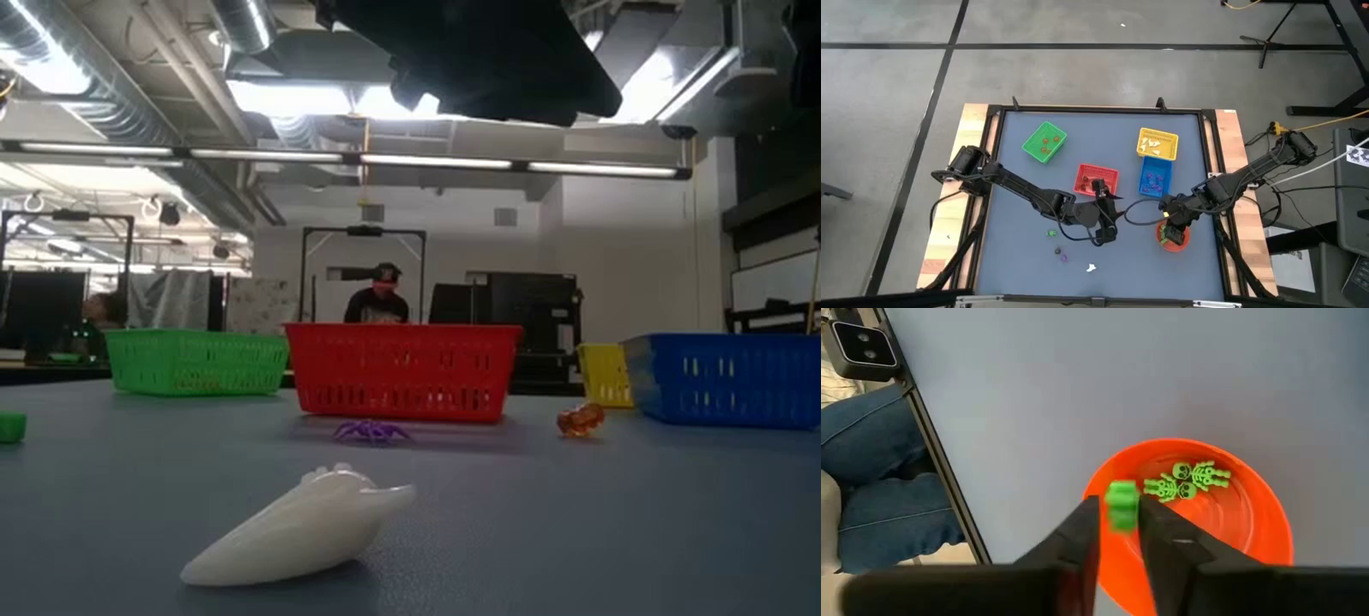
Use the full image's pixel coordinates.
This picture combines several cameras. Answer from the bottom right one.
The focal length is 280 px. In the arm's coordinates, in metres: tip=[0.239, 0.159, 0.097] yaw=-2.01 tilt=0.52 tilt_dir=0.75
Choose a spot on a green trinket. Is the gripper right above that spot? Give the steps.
Green trinket: at (1121, 505)
Going straight down, the gripper lands at: (1124, 505)
Offset right in the picture ≈ -0.002 m
Offset up in the picture ≈ 0.000 m
Picture right, in the arm's axes = (cos(yaw), sin(yaw)) = (cos(-2.01), sin(-2.01)) = (-0.425, -0.905)
Picture up, in the arm's axes = (-sin(yaw), cos(yaw)) = (0.905, -0.425)
Move = offset right · picture right + offset up · picture up = -0.002 · (-0.425, -0.905) + 0.000 · (0.905, -0.425) = (0.001, 0.002) m
New position = tip + move = (0.239, 0.159) + (0.001, 0.002) = (0.240, 0.161) m
Distance to move = √(0.001² + 0.002²) = 0.002 m
Lined up (within 0.02 m)? 0.002 < 0.02, so yes
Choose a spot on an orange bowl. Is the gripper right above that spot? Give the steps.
Orange bowl: at (1249, 513)
Going straight down, the gripper lands at: (1124, 505)
Offset right in the picture ≈ 0.049 m
Offset up in the picture ≈ -0.026 m
Picture right, in the arm's axes = (cos(yaw), sin(yaw)) = (cos(-2.01), sin(-2.01)) = (-0.425, -0.905)
Picture up, in the arm's axes = (-sin(yaw), cos(yaw)) = (0.905, -0.425)
Move = offset right · picture right + offset up · picture up = 0.049 · (-0.425, -0.905) + (-0.026) · (0.905, -0.425) = (-0.044, -0.033) m
New position = tip + move = (0.239, 0.159) + (-0.044, -0.033) = (0.195, 0.126) m
Distance to move = √((-0.044)² + (-0.033)²) = 0.055 m
Lined up (within 0.02 m)? 0.055 ≥ 0.02, so no
